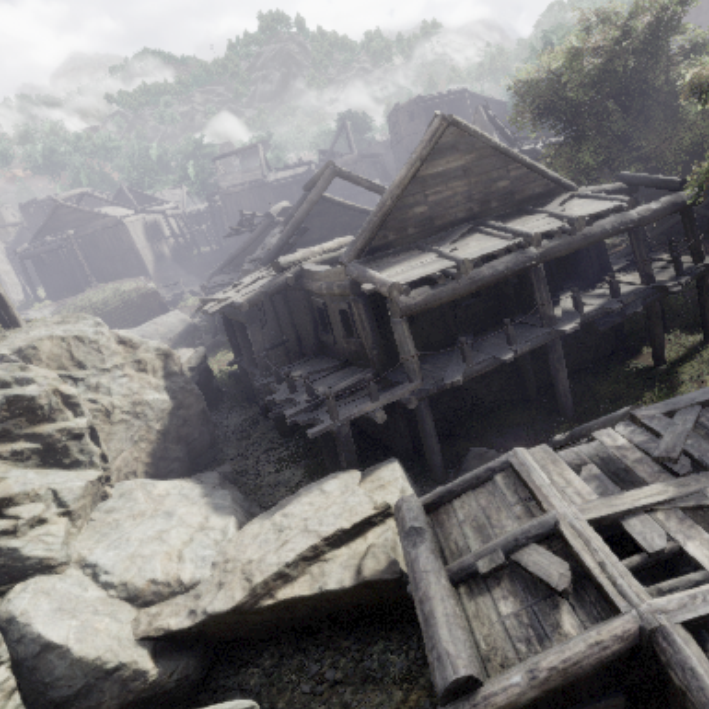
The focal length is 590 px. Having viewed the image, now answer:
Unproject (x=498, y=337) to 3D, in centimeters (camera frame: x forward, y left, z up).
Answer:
(1738, -432, 42)

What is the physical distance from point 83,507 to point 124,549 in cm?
209

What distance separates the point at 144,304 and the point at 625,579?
42209 millimetres

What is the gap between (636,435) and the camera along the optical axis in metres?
9.65

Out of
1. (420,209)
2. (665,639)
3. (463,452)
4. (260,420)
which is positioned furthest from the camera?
(260,420)

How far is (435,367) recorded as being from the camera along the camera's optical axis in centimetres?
1650

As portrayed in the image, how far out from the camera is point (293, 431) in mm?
21478

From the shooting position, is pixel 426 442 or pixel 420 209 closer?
pixel 426 442

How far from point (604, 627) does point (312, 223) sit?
27382 mm

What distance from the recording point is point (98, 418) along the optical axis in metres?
17.3

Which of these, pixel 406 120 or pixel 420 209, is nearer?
pixel 420 209

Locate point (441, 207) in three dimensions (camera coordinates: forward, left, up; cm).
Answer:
(1817, -267, 426)

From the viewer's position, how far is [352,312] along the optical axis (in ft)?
57.9

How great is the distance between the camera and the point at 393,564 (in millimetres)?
10287

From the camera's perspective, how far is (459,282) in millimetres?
15792

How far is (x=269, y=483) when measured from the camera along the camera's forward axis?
723 inches

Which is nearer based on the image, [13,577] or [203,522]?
[13,577]

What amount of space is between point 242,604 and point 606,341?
15875mm

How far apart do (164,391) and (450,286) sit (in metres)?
10.1

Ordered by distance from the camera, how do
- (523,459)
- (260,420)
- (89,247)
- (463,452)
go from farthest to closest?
(89,247) → (260,420) → (463,452) → (523,459)

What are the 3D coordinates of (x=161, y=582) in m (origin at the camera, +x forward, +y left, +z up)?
(11.56, 3.79, -4.57)

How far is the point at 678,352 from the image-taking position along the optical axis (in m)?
19.5

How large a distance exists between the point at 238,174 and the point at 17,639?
191 ft
